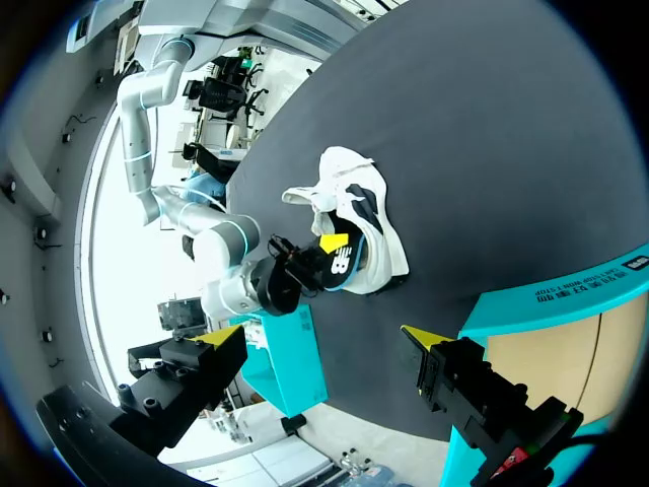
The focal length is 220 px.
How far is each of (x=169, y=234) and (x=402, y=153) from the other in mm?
3293

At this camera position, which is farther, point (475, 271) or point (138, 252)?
point (138, 252)

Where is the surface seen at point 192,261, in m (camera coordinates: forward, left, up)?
(2.761, 1.933, -0.186)

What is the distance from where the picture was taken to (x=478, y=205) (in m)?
0.240

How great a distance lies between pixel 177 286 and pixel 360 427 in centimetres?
288.6

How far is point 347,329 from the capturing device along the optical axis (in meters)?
0.452

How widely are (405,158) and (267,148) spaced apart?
0.556m

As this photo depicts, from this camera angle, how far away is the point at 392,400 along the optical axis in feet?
1.162

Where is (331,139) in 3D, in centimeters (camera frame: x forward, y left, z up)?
(45.6, -2.0, 25.6)

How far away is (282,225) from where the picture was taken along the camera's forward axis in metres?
0.636

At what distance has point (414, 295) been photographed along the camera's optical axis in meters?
0.329

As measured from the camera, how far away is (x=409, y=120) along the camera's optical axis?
12.04 inches

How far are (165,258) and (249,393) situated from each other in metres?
2.506

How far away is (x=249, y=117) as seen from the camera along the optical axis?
2842 mm

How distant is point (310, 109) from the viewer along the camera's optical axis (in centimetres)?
50.7

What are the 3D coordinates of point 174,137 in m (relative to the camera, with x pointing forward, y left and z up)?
(2.814, 2.677, 2.019)

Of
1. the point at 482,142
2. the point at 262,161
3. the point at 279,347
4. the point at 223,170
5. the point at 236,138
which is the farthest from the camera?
the point at 236,138

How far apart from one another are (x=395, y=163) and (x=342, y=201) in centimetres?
12.5

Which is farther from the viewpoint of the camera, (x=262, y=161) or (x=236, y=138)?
(x=236, y=138)

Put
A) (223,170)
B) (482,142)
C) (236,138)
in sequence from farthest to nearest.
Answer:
(236,138) → (223,170) → (482,142)

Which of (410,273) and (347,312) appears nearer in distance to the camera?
(410,273)

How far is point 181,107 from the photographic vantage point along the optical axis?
2.900m

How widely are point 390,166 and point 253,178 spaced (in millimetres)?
629
